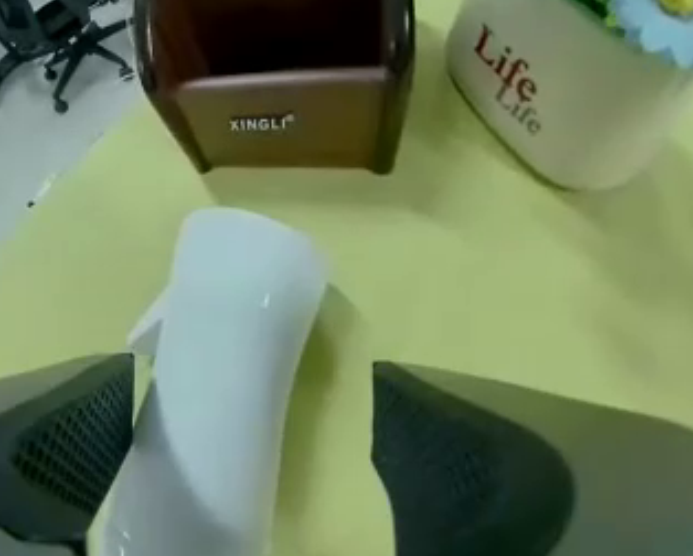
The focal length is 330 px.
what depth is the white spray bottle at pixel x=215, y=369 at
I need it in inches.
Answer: 3.8 inches
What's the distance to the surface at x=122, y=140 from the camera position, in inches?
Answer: 6.4 inches
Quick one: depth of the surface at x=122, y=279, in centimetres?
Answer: 13.9 centimetres
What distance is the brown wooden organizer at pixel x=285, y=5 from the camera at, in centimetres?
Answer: 11.4 centimetres
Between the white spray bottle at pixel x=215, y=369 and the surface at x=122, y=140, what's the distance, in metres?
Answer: 0.163 metres
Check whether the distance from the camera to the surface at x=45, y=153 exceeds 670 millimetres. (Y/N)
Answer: Y
